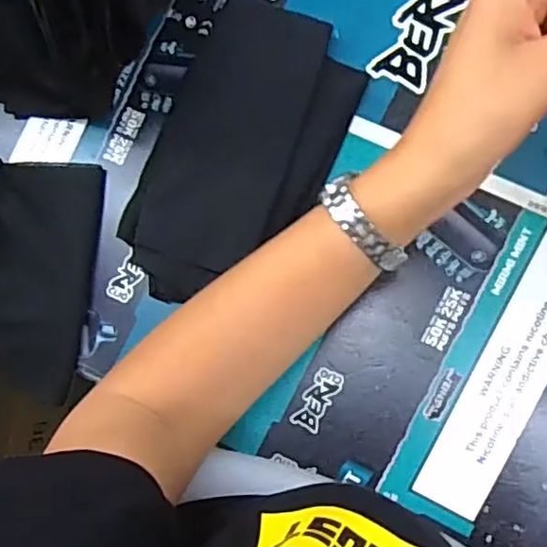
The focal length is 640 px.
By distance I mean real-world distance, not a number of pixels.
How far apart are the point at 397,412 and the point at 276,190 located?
15.9cm

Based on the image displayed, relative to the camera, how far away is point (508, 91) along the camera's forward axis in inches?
12.30

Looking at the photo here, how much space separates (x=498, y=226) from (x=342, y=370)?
13.2 cm

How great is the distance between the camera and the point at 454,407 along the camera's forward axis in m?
0.41

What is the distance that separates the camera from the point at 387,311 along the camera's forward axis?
42.2 centimetres

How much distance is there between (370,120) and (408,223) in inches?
4.93

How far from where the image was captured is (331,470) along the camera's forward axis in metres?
0.41

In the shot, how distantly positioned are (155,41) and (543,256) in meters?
0.29

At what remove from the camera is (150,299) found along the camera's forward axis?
435 mm

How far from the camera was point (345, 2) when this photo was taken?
44.6 cm

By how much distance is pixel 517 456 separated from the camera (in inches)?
15.67

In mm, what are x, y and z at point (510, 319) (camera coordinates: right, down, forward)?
(146, 30, 411)

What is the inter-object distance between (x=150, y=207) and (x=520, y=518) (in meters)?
0.30

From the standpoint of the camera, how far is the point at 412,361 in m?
0.41

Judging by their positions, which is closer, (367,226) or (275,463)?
(367,226)

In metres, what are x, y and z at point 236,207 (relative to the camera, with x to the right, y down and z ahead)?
(-0.023, -0.040, 0.402)

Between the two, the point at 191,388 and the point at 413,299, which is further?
the point at 413,299

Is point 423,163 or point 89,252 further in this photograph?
point 89,252

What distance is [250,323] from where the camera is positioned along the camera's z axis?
1.116 ft

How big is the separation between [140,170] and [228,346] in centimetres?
16.7

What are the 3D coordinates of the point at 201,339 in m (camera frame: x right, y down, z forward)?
(-0.039, 0.036, 0.341)
